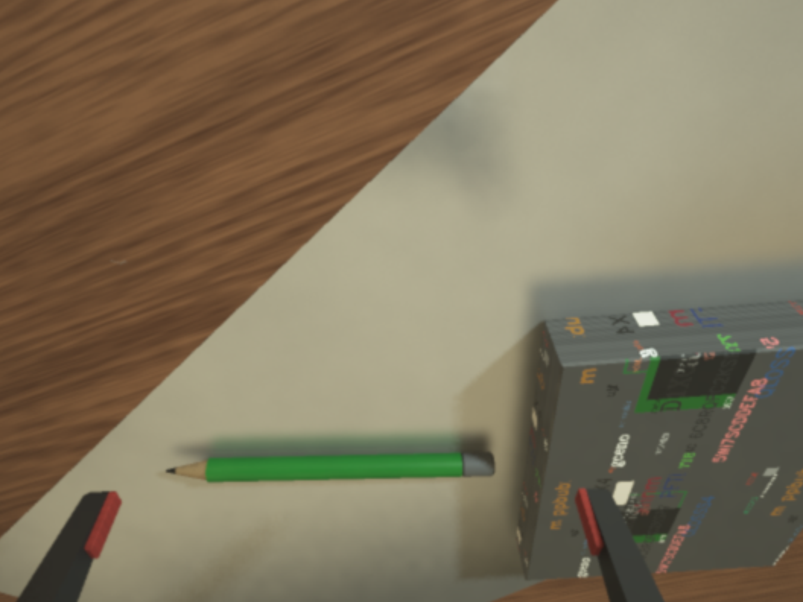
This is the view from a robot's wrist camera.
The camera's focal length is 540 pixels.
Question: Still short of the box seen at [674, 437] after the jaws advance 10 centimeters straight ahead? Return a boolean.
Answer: False

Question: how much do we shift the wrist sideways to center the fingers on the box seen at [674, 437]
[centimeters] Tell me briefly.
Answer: From here, 11.5 centimeters right.

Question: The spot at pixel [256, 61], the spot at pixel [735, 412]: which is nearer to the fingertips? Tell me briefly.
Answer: the spot at pixel [256, 61]

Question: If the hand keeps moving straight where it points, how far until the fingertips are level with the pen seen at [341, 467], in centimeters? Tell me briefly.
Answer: 6.5 centimeters forward.

